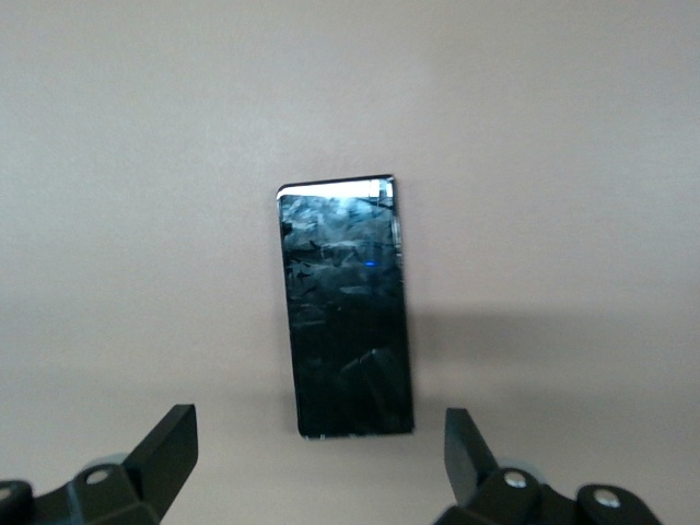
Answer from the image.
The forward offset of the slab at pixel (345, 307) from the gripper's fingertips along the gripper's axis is 9 cm.
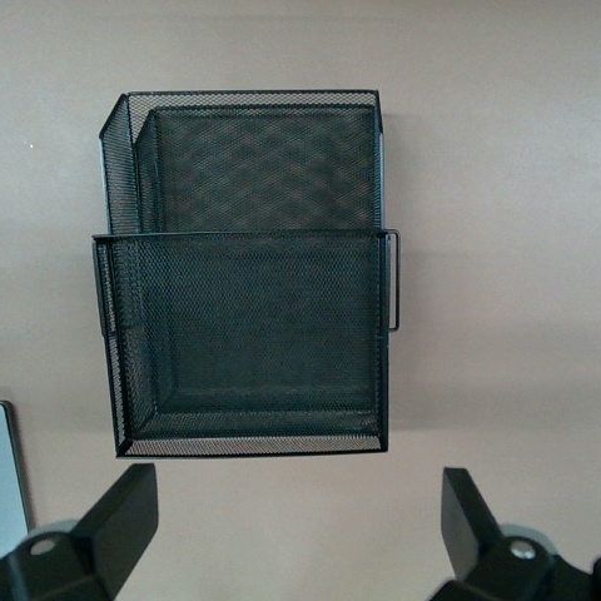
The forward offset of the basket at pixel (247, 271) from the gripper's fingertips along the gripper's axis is 39 cm.
